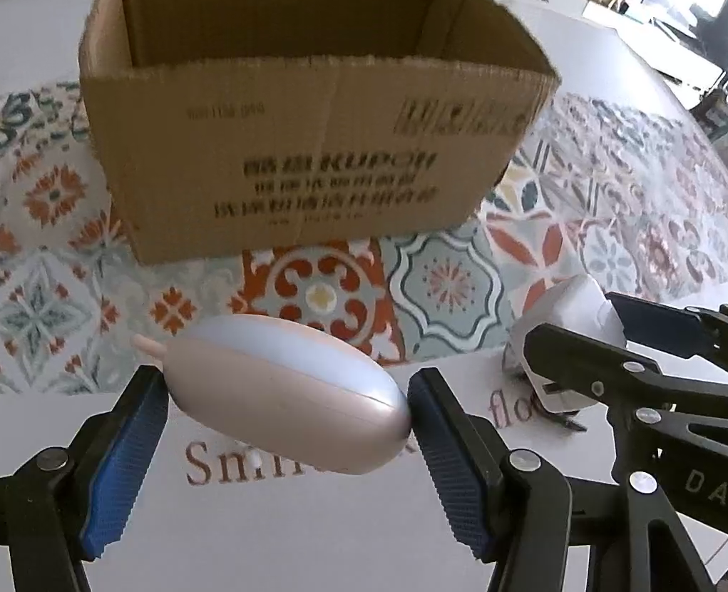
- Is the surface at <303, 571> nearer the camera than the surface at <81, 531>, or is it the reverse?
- The surface at <81, 531>.
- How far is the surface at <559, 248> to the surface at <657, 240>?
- 16.5 cm.
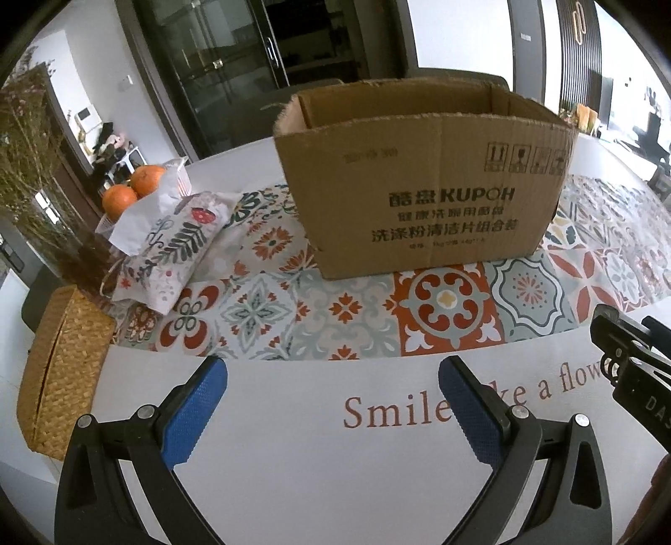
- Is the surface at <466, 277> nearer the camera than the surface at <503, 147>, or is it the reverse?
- The surface at <503, 147>.
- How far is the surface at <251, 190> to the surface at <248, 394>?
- 34.3 cm.
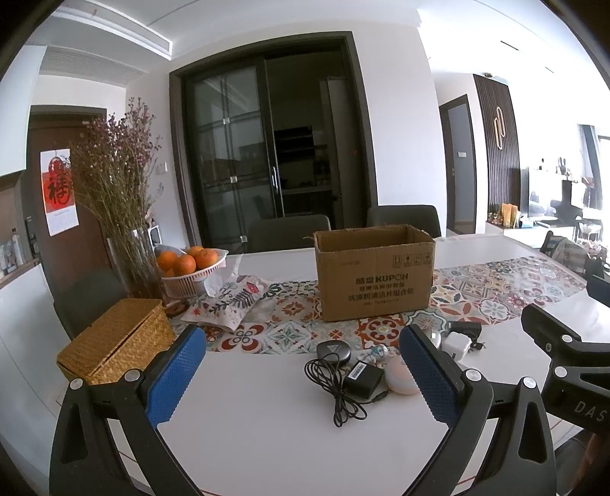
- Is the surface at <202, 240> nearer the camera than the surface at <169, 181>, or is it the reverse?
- The surface at <169, 181>.
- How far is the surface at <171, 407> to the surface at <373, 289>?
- 40.4 cm.
